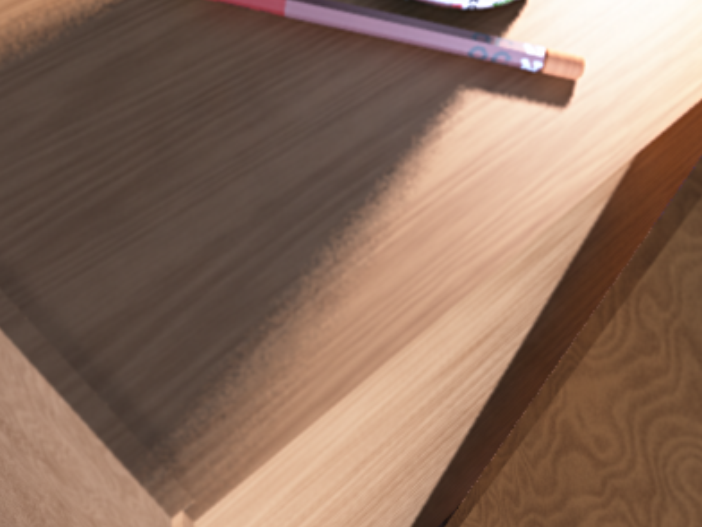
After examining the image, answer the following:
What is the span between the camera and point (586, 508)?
1.092 feet

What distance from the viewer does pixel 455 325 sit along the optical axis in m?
0.257

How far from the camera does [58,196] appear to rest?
240 millimetres

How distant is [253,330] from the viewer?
0.747 ft

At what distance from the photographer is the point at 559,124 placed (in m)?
0.279

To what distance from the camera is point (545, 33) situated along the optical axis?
30.0 centimetres
